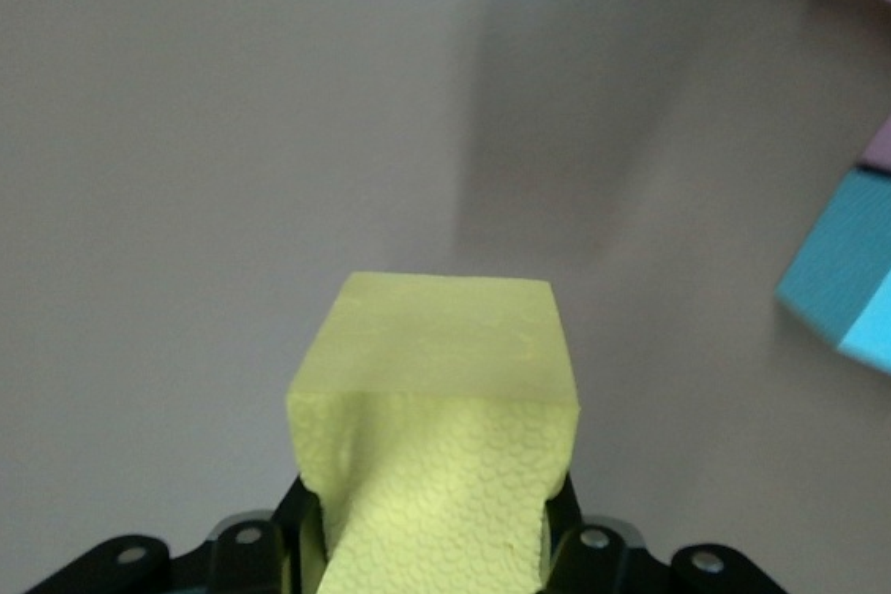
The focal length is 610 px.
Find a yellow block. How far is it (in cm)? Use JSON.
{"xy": [433, 408], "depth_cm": 12.8}
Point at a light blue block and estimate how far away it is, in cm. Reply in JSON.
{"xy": [879, 280], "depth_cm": 20.7}
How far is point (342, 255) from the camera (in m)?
0.274
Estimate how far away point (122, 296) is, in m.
0.287
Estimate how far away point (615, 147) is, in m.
0.252
